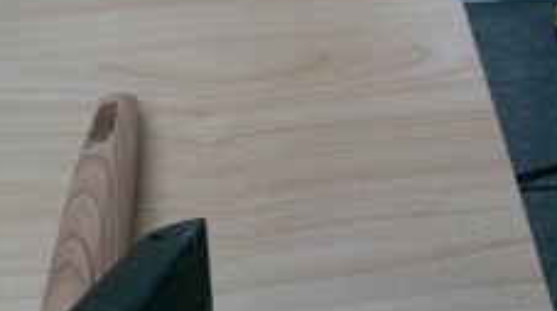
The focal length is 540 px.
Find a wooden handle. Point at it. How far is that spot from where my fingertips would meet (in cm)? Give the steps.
Where the fingertips would meet: pixel (384, 248), depth ≈ 11.2 cm
Wooden handle: pixel (92, 246), depth ≈ 15.8 cm
Forward = object depth - fingertip depth = 15.8 - 11.2 = 4.6 cm
Right of the fingertips ≈ -8.3 cm
Down from the fingertips ≈ 0.2 cm
Total distance = √(forward² + right² + down²) = √(4.6² + (-8.3)² + 0.2²) = 9.5 cm
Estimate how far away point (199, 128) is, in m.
0.21
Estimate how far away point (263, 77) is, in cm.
22.2
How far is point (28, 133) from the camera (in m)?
0.21
